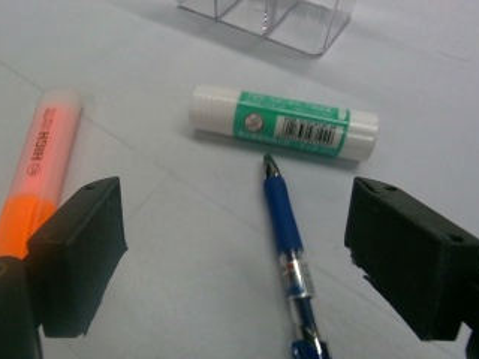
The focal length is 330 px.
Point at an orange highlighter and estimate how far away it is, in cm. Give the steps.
Location: (38, 181)
Edges: (17, 170), (62, 185)
Apparent size = sqrt((62 - 17)^2 + (185 - 170)^2) = 47 px
Physical size ≈ 2.5 cm
Depth = focal length * physical size / apparent size = 330 * 2.5 / 47 = 17.6 cm
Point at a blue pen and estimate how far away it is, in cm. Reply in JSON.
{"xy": [288, 243], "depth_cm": 14.5}
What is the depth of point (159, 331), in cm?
13.9
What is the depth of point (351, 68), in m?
0.213
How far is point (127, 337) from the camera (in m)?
0.139
